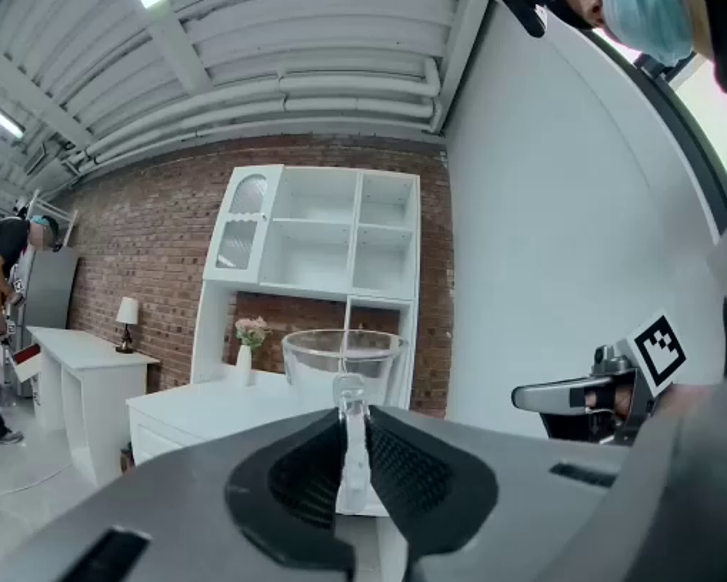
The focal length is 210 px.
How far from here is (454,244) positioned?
132.4 centimetres

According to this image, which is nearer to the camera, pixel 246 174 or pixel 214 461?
pixel 214 461

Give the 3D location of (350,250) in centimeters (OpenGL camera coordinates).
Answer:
(-5.6, 18.2, -95.3)

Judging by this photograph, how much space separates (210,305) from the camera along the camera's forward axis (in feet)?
3.097

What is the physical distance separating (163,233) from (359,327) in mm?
1668

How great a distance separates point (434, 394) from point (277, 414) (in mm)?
854

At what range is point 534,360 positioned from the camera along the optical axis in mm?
590

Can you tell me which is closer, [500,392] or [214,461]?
[214,461]

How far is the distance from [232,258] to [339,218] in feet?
2.076

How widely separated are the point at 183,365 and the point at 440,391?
162.3 centimetres

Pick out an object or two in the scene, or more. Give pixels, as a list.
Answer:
- handle (350,438)
- cup (343,357)

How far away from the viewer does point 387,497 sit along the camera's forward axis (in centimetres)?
7.5

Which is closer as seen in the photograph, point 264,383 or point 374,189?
point 264,383

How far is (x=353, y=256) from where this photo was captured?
3.107 feet

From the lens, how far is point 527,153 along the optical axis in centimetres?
65.3

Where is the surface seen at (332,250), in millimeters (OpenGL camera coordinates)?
(-177, 232, -1205)

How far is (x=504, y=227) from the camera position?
2.731 feet

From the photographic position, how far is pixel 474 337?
98.2 centimetres
